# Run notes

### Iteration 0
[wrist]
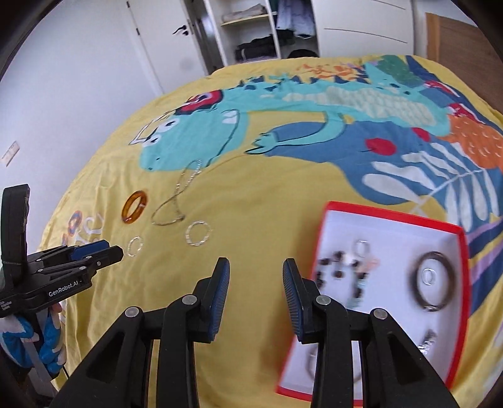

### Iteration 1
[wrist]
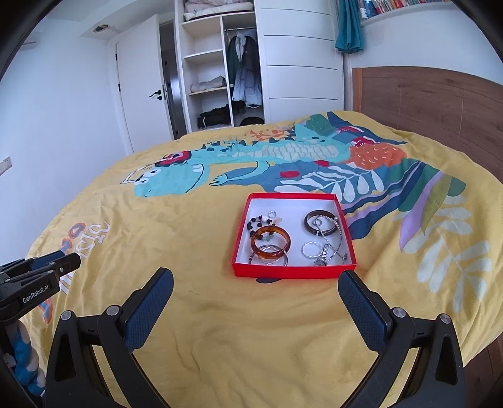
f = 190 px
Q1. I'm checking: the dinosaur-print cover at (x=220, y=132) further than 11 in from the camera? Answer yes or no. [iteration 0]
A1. Yes.

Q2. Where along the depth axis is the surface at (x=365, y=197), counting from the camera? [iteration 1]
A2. Approx. 17.4 in.

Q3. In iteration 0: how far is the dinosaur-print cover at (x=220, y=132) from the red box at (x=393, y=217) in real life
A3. Approx. 15.4 in.

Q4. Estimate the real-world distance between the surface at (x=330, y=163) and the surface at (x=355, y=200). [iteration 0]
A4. Approx. 2.9 in.

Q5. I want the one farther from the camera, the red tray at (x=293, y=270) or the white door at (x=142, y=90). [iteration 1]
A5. The white door.

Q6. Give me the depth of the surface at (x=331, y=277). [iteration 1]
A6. Approx. 11.5 in.

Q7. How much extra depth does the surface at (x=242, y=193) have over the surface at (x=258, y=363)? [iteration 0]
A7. Approx. 5.3 in.

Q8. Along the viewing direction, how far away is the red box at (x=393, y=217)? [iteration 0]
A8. Approx. 7.2 in.

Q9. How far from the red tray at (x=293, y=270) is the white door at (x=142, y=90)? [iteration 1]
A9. Approx. 91.2 in.

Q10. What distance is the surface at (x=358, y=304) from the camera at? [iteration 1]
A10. Approx. 2.9 in.

